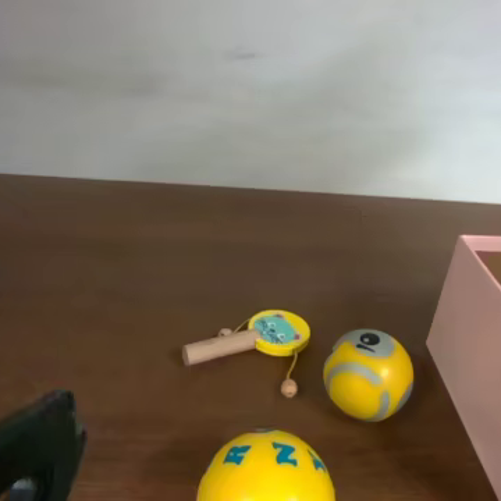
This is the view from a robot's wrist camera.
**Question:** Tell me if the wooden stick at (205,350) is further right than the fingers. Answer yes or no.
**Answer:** no

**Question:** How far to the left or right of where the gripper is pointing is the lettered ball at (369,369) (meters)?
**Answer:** 0.042 m right, approximately.

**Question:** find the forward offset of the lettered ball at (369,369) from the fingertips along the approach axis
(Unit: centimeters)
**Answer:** Roughly 14.3 cm ahead of the tips.

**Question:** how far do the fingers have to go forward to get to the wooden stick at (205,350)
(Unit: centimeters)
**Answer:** It's 19.0 cm.

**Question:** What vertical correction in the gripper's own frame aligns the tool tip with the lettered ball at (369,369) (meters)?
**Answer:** It's 0.112 m down in the gripper's frame.

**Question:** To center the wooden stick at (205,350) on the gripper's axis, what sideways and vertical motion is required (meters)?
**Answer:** The gripper should go 0.068 m left and 0.134 m down.

